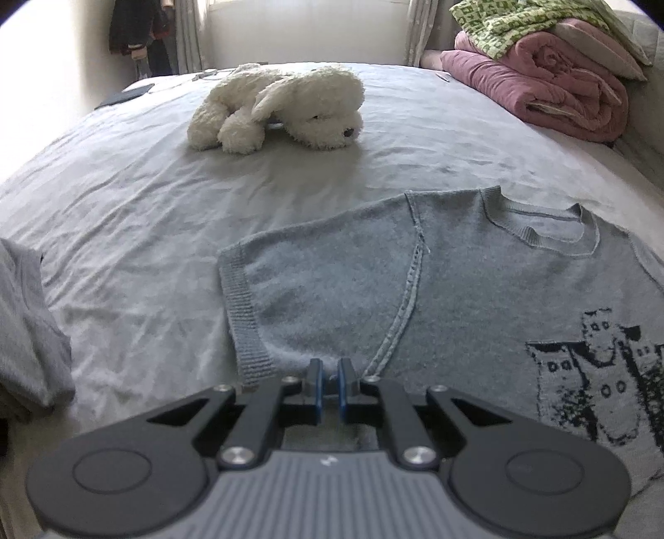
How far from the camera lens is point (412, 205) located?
11.13 inches

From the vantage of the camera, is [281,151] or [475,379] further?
[281,151]

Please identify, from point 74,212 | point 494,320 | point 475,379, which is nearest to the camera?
point 475,379

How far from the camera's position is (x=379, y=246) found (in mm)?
256

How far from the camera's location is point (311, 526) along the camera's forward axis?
43 millimetres

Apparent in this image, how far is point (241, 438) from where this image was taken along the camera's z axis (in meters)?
0.067

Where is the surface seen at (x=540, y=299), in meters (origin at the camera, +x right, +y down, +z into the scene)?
(0.176, 0.003, 0.216)

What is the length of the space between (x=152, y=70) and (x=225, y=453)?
2.457 m

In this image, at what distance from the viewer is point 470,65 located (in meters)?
0.753

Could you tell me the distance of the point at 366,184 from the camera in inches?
12.85

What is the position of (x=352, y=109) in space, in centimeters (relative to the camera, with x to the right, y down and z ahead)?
(3.3, -25.4, 37.0)

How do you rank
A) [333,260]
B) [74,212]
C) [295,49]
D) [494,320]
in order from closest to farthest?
[494,320]
[333,260]
[74,212]
[295,49]

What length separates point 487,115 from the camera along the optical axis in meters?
0.584

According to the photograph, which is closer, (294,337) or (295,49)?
(294,337)

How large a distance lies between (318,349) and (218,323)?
0.072 m

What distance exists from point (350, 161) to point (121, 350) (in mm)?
327

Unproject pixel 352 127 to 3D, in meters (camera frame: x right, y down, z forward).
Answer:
(0.033, -0.234, 0.388)

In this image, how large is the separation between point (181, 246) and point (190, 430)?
0.749 feet

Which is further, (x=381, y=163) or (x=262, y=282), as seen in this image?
(x=381, y=163)

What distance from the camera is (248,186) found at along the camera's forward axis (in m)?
0.323

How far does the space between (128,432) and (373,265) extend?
0.685ft

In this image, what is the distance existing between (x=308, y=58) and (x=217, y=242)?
6.798 feet

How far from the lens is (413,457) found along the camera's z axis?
2.40 inches
